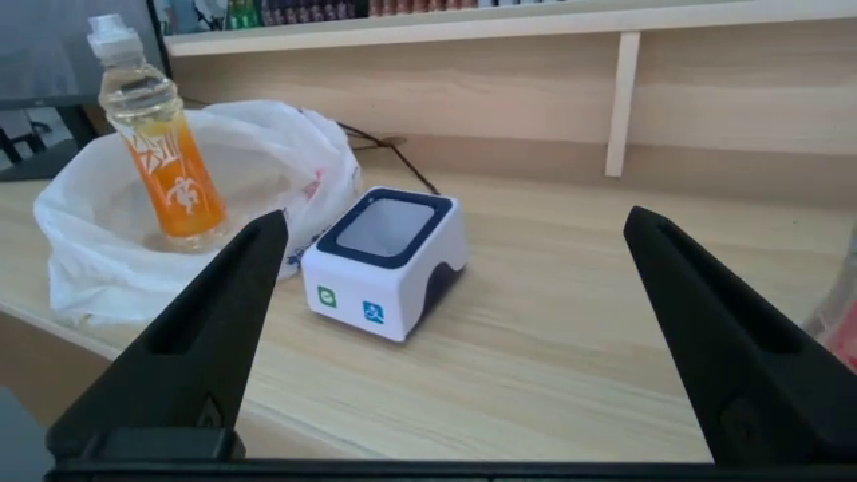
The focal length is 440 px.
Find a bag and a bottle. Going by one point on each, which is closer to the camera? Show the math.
Bag: pixel (281, 162), depth ≈ 58.4 cm
Bottle: pixel (138, 98), depth ≈ 41.6 cm
Depths: 41.6 < 58.4
Closer to the camera: bottle
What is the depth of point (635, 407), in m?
0.266
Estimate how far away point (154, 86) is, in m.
0.427
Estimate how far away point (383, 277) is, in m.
0.307
